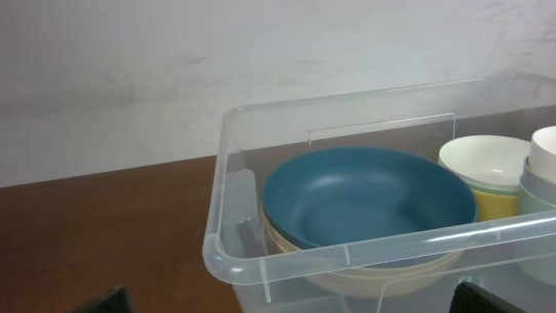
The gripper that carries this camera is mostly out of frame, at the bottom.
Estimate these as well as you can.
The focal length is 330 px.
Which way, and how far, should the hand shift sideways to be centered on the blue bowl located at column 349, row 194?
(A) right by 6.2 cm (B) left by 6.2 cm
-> (A) right by 6.2 cm
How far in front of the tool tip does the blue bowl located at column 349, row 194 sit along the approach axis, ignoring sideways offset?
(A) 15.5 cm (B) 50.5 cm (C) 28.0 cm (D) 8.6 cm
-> (C) 28.0 cm
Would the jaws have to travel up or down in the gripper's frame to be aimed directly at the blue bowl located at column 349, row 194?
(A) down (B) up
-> (A) down
